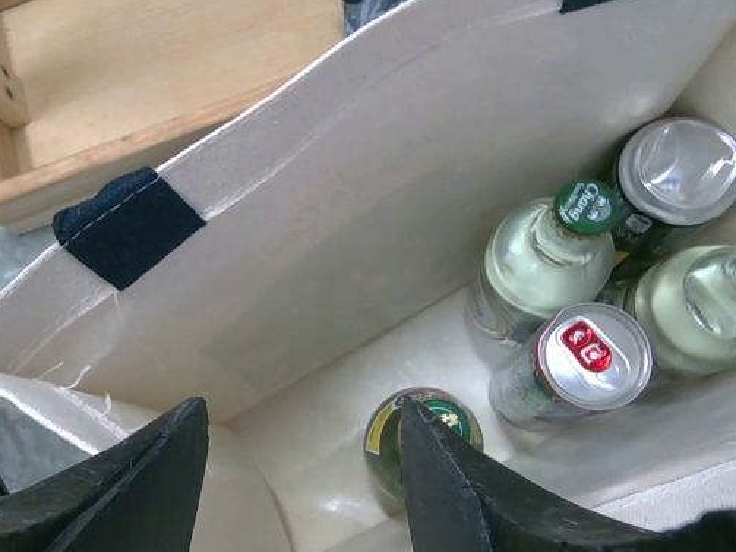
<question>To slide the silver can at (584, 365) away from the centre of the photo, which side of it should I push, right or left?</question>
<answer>Left</answer>
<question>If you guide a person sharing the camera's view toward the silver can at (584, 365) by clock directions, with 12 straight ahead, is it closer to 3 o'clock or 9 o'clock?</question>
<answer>3 o'clock</answer>
